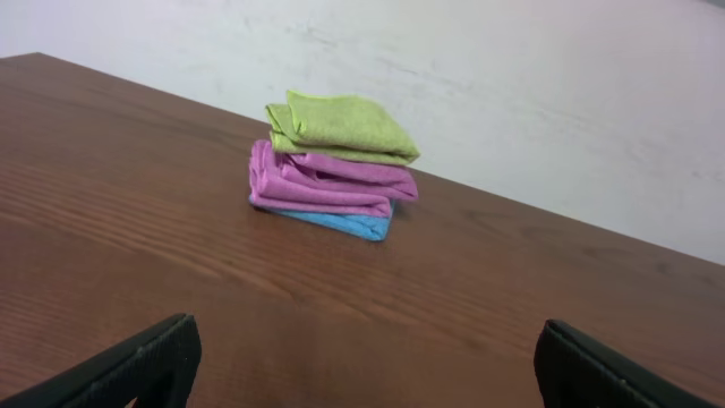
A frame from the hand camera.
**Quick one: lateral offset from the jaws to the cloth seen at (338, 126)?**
Left: 2.9 cm

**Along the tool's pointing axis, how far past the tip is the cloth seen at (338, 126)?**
About 31.2 cm

